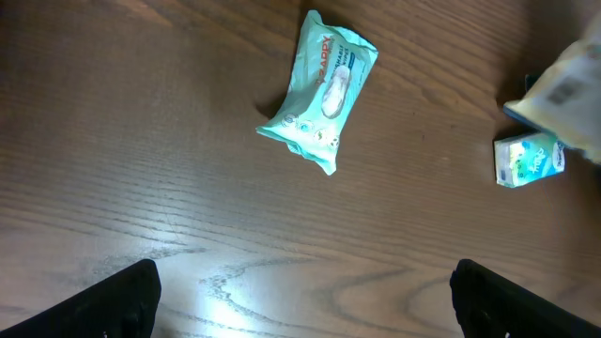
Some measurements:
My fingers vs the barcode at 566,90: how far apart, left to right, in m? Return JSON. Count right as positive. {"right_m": 0.237}
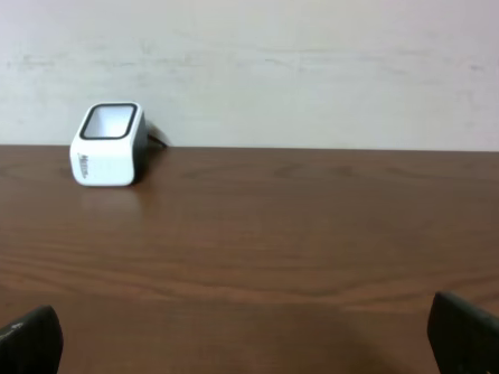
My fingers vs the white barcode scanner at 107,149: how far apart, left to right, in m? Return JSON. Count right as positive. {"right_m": -0.171}
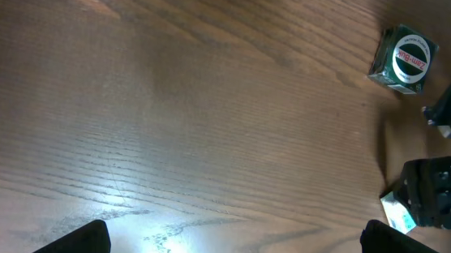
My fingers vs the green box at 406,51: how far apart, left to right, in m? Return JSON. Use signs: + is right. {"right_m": 0.204}
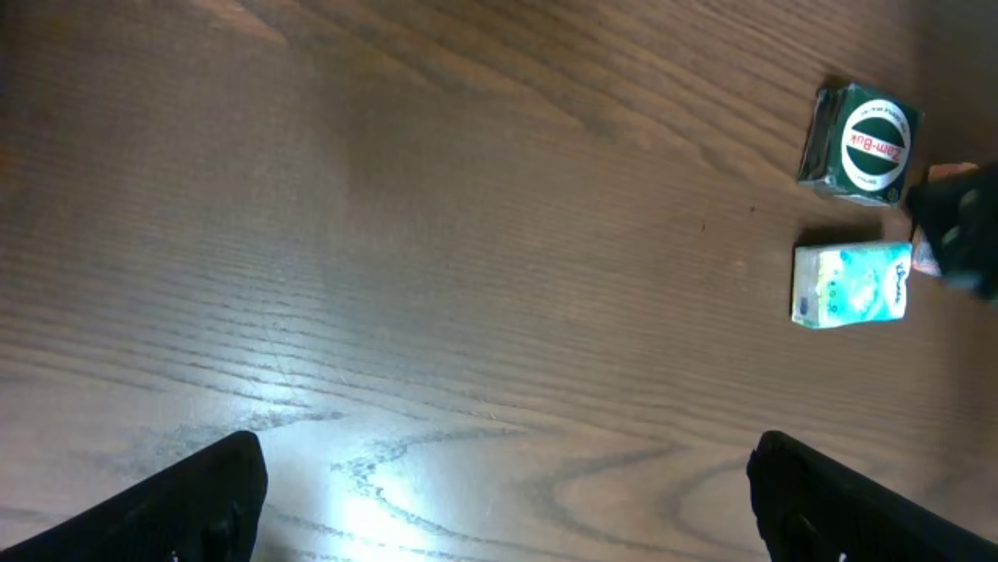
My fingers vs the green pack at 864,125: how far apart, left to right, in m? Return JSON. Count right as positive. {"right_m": 0.227}
